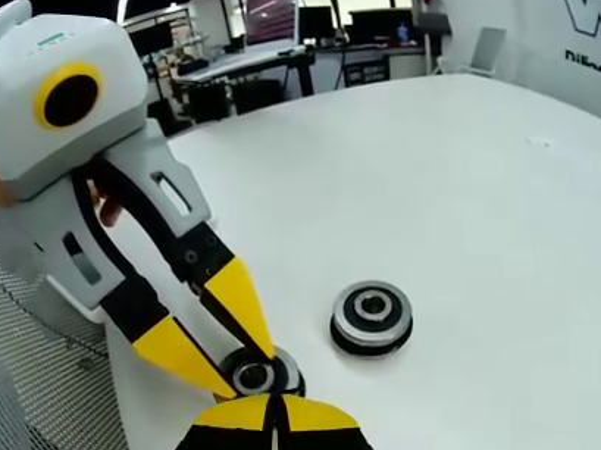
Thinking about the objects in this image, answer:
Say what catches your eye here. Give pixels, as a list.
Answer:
- black rubber ring [372, 340]

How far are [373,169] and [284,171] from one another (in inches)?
3.91

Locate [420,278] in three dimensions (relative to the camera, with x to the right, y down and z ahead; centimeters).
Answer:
(8.0, 3.5, 19.4)

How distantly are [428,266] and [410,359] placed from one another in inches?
2.94

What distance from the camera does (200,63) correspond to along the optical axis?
2.471ft

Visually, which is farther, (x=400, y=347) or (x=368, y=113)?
(x=368, y=113)

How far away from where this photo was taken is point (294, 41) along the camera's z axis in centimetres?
60.1

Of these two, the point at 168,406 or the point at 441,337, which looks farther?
the point at 441,337

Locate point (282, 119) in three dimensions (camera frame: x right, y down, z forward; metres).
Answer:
(-0.029, -0.186, 0.527)

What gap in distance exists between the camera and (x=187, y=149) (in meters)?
0.47

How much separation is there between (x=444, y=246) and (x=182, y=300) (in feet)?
0.63

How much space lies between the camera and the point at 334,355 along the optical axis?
0.511ft

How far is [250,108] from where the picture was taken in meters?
2.41

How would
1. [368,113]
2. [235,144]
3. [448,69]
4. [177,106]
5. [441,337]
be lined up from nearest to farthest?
1. [441,337]
2. [235,144]
3. [368,113]
4. [448,69]
5. [177,106]

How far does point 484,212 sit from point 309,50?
2.009 feet

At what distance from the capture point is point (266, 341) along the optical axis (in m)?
0.13

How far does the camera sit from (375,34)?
2325 millimetres

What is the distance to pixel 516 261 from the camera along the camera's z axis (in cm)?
19.3
